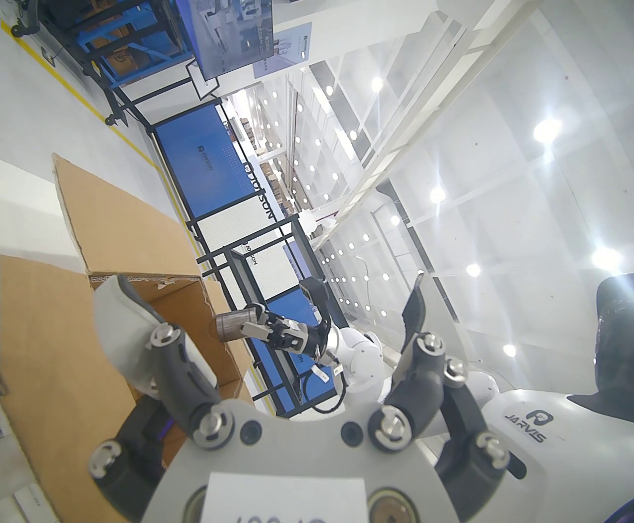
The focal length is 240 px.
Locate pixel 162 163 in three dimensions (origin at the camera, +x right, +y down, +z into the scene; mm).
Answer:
(-1986, -1443, 3264)

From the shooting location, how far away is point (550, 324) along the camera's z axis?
387.3 cm

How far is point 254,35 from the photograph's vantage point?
2.094 meters

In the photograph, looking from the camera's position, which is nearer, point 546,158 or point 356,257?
point 546,158

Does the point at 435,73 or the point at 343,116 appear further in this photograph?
the point at 343,116

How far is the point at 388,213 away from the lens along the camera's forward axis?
5.951 meters

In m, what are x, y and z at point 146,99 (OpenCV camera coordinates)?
(-1.865, -1.979, 2.679)

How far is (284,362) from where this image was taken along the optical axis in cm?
114.6

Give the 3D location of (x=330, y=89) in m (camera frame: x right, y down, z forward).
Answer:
(0.582, -3.715, 4.873)

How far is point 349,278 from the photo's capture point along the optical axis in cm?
695.4

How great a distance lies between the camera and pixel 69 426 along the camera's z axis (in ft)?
0.559

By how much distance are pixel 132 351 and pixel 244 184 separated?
3502mm

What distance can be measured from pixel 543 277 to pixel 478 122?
281.7cm

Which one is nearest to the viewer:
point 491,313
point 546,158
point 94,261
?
point 94,261

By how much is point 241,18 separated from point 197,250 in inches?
96.92

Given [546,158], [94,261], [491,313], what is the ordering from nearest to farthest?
[94,261] → [546,158] → [491,313]

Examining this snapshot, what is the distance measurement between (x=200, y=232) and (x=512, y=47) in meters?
5.136

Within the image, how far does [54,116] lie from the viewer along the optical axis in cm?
138.4

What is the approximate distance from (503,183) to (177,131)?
5.184 metres

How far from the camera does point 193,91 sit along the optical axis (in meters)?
3.003

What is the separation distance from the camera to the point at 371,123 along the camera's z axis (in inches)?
191.62

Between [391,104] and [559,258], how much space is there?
392.0cm
